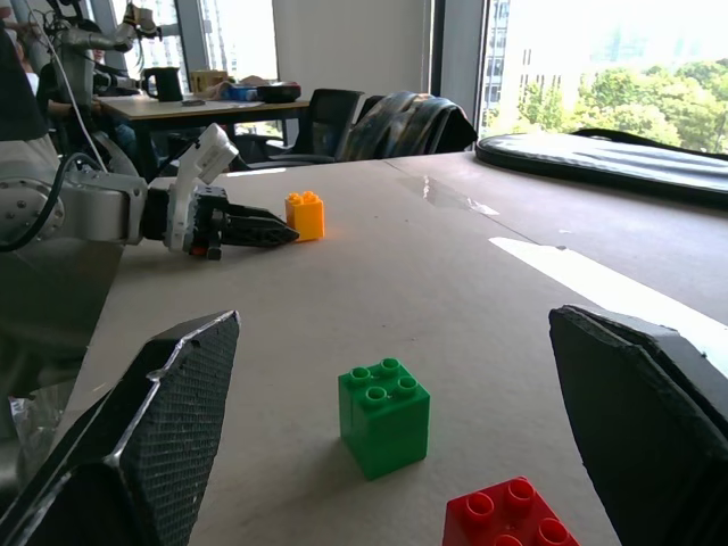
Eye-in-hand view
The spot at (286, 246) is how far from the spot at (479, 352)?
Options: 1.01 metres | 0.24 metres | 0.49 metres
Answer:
0.24 metres
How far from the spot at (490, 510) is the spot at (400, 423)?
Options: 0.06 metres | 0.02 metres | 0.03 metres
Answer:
0.06 metres
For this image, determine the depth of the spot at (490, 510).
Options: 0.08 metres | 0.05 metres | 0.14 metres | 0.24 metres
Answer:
0.14 metres
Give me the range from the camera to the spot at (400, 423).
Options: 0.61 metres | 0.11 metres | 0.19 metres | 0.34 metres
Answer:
0.19 metres
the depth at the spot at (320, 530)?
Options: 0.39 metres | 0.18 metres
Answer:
0.18 metres
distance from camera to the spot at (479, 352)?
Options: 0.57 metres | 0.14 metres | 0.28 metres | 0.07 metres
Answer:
0.28 metres
